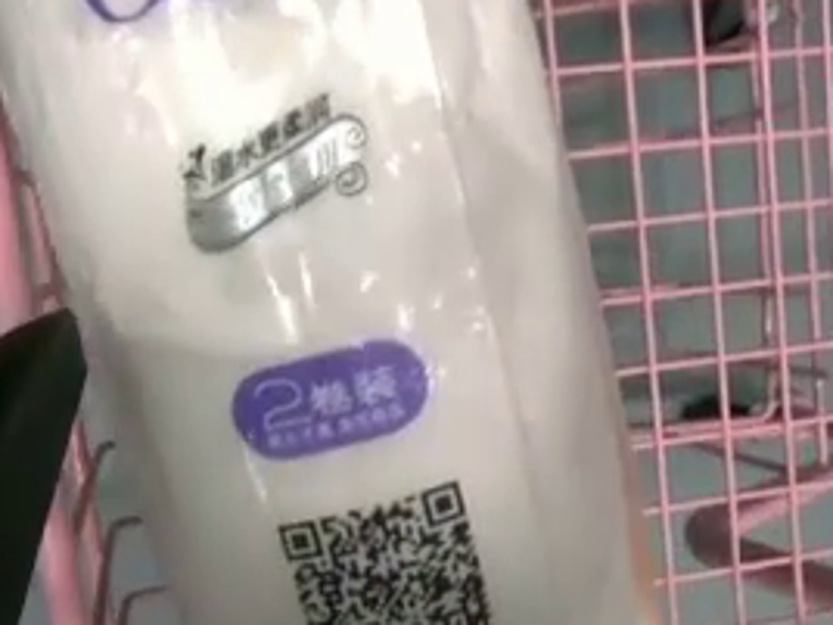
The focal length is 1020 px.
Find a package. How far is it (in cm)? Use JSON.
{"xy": [262, 38], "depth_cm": 12.6}
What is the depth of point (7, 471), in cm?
10.8
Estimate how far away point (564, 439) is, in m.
0.146
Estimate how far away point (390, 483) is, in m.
0.135
